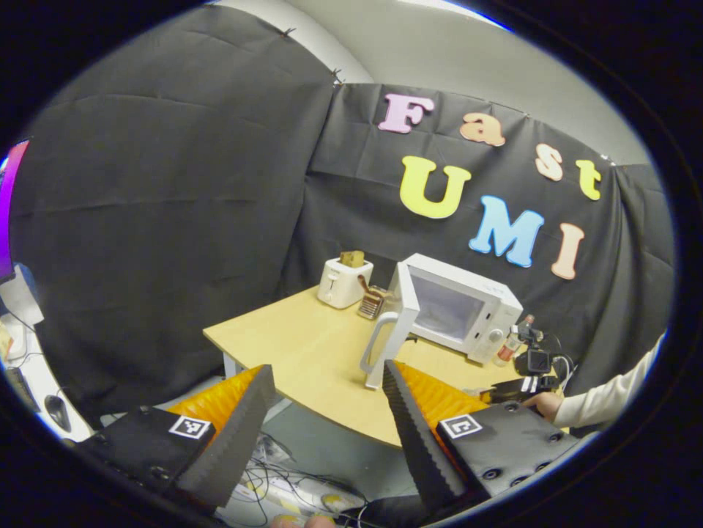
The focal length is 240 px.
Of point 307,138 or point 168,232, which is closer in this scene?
point 168,232

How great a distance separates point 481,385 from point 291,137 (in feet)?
4.507

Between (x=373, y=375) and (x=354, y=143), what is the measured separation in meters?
1.248

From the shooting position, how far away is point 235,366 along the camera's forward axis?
497mm

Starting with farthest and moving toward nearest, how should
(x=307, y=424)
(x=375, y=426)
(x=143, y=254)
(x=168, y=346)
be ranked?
(x=307, y=424) → (x=168, y=346) → (x=143, y=254) → (x=375, y=426)

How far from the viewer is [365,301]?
2.780ft

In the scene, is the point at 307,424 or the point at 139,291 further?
the point at 307,424

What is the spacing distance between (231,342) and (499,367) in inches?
35.36

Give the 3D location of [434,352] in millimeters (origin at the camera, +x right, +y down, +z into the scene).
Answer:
(288, 333, 704)

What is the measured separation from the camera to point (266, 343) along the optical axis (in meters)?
0.550

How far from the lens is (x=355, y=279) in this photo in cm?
86.8

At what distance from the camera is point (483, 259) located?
1.059m

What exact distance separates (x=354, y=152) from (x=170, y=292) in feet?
3.864

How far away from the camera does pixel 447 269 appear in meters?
0.811

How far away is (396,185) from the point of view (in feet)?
3.669

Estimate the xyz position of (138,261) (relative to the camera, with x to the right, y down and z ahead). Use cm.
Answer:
(-68.5, -1.5, 52.4)

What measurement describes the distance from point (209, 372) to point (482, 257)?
1.574 metres

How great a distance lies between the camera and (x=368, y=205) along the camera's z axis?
117.8cm

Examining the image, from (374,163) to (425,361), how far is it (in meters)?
1.068

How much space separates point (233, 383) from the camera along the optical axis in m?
0.102

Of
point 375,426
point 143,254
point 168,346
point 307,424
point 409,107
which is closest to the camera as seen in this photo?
point 375,426

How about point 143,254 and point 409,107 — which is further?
point 409,107

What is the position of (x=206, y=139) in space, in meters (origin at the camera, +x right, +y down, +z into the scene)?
(-0.489, -0.504, 0.591)
